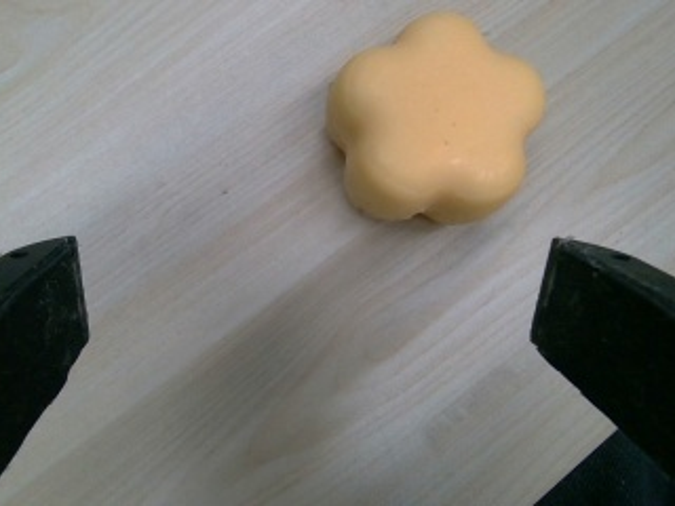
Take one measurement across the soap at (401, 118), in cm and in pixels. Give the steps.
Physical size ≈ 6.4 cm
Edge pixels: (325, 118), (541, 118)
Size in the image = 541 − 325 = 216 px
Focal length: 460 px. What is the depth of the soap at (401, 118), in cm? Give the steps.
Distance from the camera = focal length × physical size ÷ size in the image = 460 × 6.4 ÷ 216 = 13.6 cm
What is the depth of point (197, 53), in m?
0.166
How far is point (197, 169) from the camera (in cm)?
16.0
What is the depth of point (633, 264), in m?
0.076
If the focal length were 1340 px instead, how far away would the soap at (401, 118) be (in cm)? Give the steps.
Distance from the camera = focal length × physical size ÷ size in the image = 1340 × 6.4 ÷ 216 = 39.7 cm
